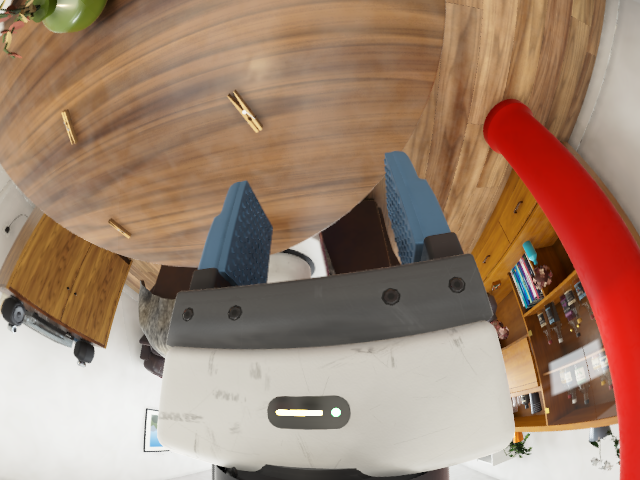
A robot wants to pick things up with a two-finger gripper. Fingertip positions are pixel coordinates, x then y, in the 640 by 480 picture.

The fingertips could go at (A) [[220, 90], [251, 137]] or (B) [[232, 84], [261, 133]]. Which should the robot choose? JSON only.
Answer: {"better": "B", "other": "slips"}

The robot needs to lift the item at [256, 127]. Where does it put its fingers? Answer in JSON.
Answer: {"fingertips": [[235, 116], [256, 104]]}

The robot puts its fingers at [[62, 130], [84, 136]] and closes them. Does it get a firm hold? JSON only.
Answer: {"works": true}

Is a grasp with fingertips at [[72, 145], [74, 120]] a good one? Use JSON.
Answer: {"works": false, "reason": "slips"}

